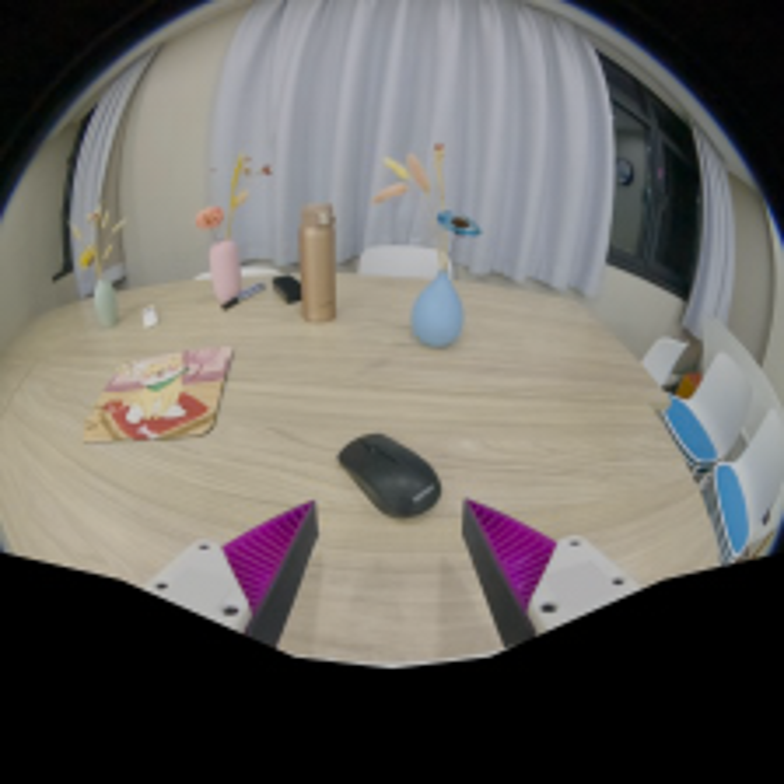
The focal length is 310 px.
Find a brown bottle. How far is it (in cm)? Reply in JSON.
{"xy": [316, 229], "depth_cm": 44.0}
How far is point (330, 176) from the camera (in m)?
0.922
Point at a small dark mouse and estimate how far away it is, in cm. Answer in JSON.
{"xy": [397, 484], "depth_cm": 26.0}
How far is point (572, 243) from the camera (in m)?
1.004
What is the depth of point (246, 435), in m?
0.321
